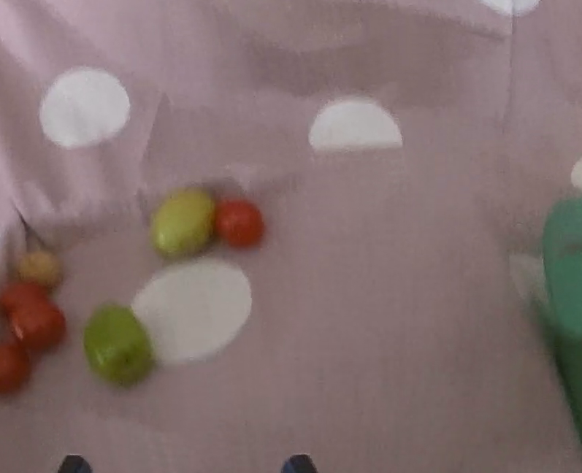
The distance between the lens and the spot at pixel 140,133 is 11.8 inches.
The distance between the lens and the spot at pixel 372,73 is 12.2 inches.
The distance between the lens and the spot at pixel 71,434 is 7.1 inches.
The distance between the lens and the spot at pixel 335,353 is 8.0 inches.
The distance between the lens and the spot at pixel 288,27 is 11.5 inches.
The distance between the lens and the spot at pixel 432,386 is 7.0 inches.
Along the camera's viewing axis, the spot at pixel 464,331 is 7.2 inches out.
